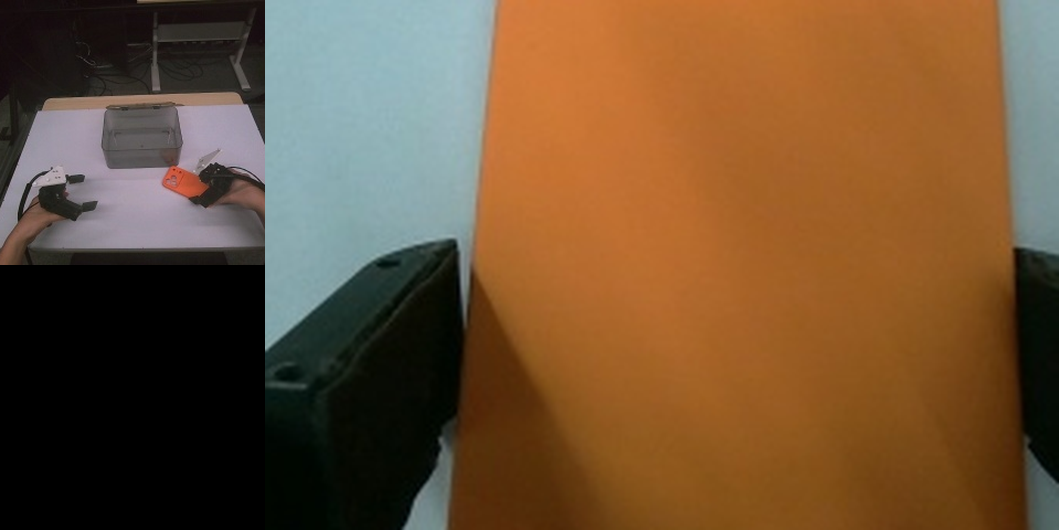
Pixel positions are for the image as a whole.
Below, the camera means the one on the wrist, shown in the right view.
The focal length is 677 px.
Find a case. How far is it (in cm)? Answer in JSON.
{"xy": [735, 168], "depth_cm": 7.7}
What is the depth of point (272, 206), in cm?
10.4
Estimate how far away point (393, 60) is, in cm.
10.9
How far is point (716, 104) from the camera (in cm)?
7.8
